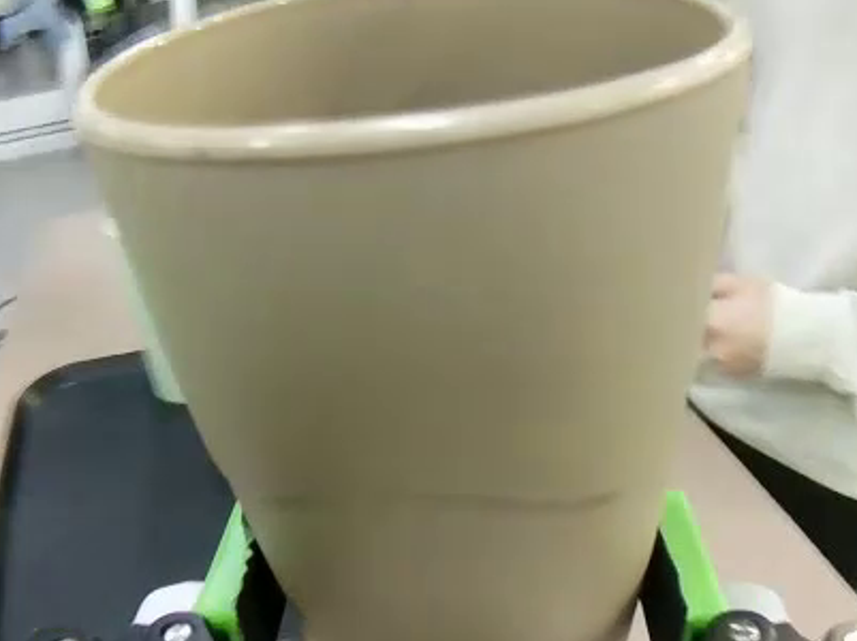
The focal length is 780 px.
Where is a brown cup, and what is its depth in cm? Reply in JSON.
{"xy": [417, 210], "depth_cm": 6.4}
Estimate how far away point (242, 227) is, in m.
0.07
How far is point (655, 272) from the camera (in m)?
0.07
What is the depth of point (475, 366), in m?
0.07
